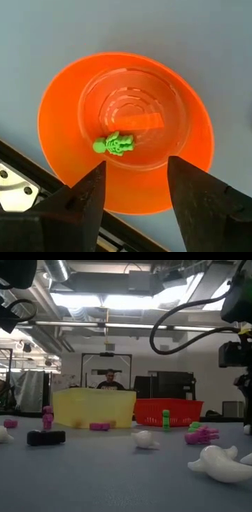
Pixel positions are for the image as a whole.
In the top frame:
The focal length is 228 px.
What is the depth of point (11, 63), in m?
0.198
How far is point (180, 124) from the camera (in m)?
0.176
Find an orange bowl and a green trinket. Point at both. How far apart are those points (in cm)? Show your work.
Orange bowl: pixel (125, 129), depth ≈ 19.1 cm
Green trinket: pixel (113, 144), depth ≈ 18.6 cm
Offset across the image ≈ 1.6 cm
Depth offset = 19.1 - 18.6 = 0.5 cm
Distance = sqrt(offset across the image^2 + depth offset^2) = sqrt(1.6^2 + 0.5^2) = 1.7 cm
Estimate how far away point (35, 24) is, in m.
0.177
